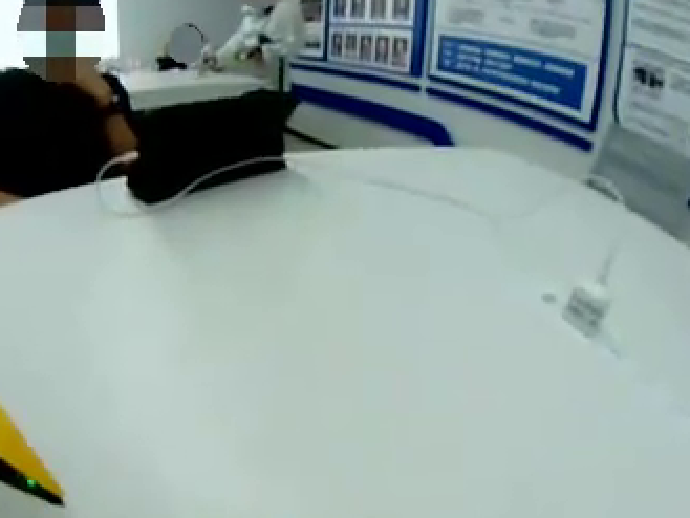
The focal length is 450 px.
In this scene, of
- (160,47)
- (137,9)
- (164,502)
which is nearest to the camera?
(164,502)

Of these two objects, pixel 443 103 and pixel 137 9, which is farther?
pixel 137 9

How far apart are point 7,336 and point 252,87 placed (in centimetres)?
197.2

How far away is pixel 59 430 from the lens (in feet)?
0.627

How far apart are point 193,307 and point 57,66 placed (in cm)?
71.7

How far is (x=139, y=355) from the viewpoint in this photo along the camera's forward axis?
0.843ft

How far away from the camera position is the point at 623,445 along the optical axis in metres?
0.236

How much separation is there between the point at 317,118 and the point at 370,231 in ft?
12.306

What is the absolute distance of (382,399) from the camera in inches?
9.97

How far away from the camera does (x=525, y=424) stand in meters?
0.246

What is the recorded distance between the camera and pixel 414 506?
0.620ft

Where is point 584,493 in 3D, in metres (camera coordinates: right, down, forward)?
(0.145, 0.125, 0.202)

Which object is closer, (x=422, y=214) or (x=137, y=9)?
(x=422, y=214)

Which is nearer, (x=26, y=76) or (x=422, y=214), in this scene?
(x=422, y=214)

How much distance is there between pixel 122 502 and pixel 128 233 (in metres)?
0.311

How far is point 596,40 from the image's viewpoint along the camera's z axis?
5.589 feet

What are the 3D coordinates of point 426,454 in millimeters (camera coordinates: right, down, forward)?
(47, 103, 220)

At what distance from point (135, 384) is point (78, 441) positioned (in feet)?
0.173

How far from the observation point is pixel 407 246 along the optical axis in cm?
44.9

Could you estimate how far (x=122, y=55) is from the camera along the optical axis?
365.5 cm

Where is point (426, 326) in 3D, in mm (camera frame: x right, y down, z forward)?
(62, 49, 327)

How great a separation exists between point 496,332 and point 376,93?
10.419ft

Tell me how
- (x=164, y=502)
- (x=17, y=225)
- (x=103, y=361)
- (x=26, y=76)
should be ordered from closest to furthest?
(x=164, y=502) < (x=103, y=361) < (x=17, y=225) < (x=26, y=76)
